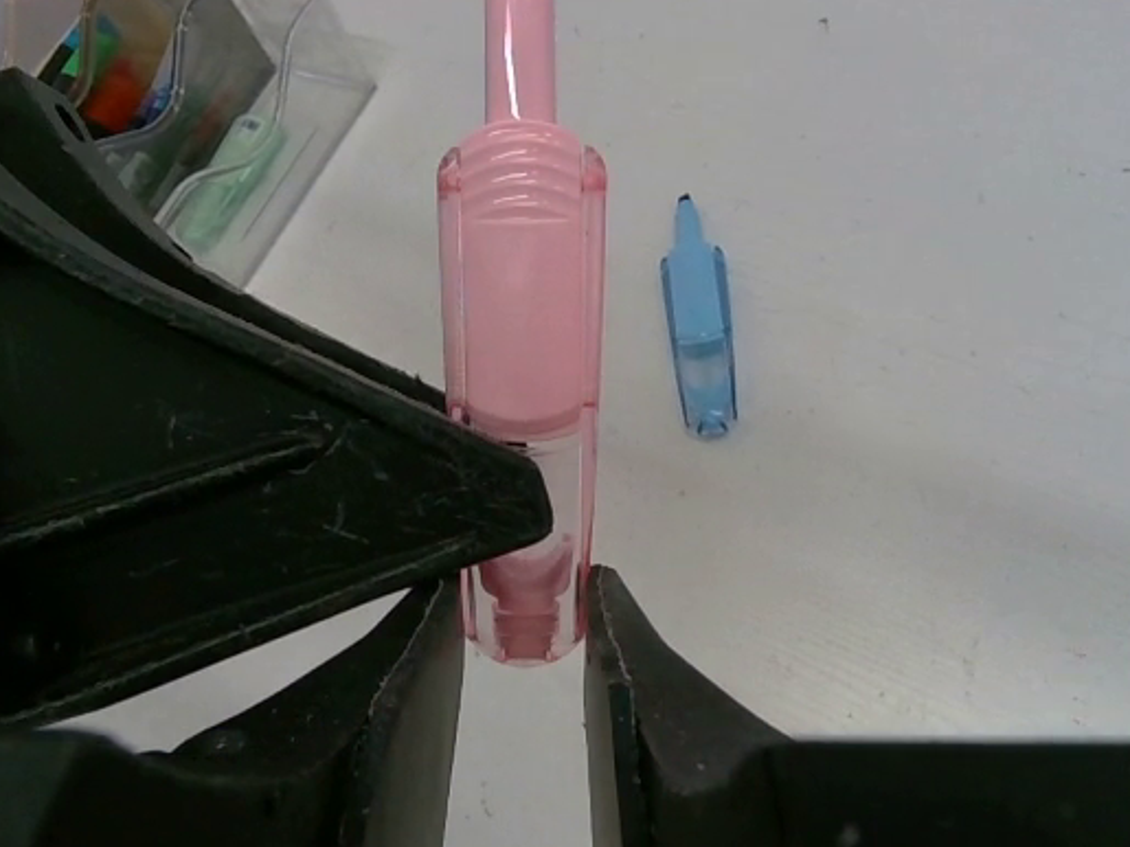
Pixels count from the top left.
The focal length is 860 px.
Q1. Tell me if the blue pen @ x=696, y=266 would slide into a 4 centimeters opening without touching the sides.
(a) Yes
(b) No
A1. a

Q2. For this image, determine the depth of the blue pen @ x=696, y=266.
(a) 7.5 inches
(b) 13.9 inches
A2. b

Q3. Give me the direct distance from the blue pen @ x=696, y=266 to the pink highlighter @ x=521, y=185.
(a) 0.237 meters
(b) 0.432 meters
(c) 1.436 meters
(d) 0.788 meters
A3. a

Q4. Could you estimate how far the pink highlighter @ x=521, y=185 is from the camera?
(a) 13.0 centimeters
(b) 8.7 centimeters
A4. a

